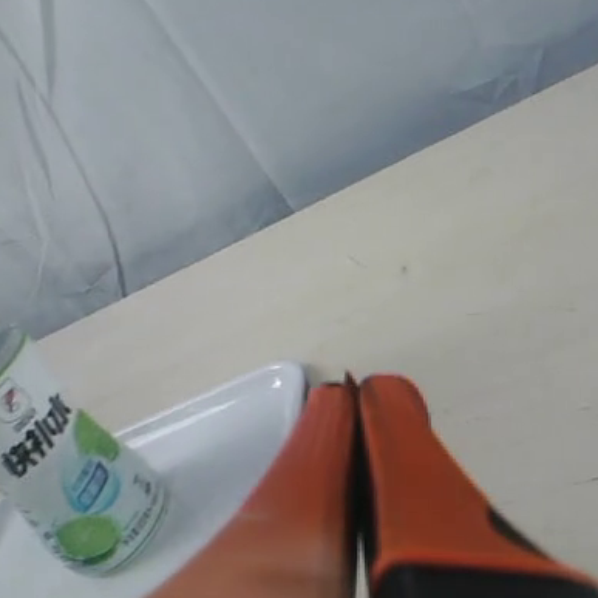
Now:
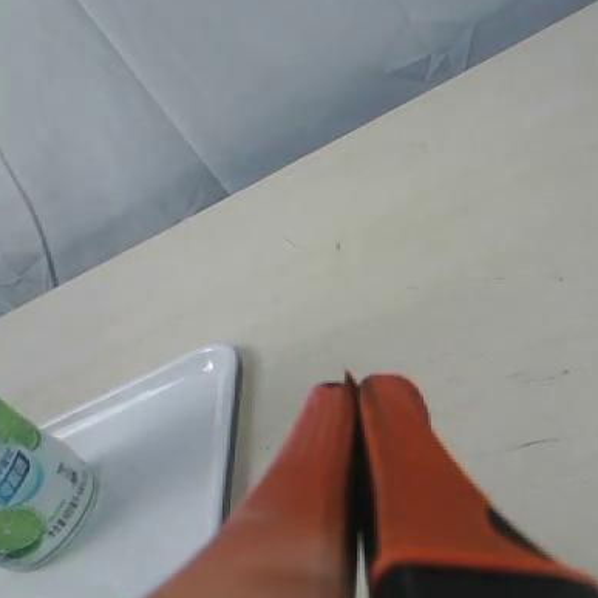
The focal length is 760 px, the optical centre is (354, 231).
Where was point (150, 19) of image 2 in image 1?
[225, 41]
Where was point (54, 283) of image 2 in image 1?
[123, 293]
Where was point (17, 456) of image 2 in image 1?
[97, 467]
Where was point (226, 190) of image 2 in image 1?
[291, 207]
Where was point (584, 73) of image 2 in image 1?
out of view
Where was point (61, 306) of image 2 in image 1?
[131, 316]
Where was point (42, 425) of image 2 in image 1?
[116, 434]
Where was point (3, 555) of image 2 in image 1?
[80, 561]
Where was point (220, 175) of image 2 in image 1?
[286, 192]
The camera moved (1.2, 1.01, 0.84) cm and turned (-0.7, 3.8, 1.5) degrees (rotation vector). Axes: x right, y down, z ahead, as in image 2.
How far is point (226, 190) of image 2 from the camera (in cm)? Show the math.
Match in image 1: (291, 207)
Lens distortion: small
With the camera's turn undone = (291, 207) rotated by (0.7, -3.8, -1.5) degrees = (239, 200)
Disparity in x = 239 - 226 = 13 px
Pixels from centre = 239 - 354 = -115 px
Depth = (focal length × move right - pixels from centre × move ahead) / disparity = (760 × 1.2 - (-115) × 0.84) / 13 = (912 - (-96.6)) / 13 = 1008.6 / 13 = 77.6 cm
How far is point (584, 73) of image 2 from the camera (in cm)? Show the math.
Match in image 1: out of view, so can't triangulate
Estimated depth ≈ 56.7 cm
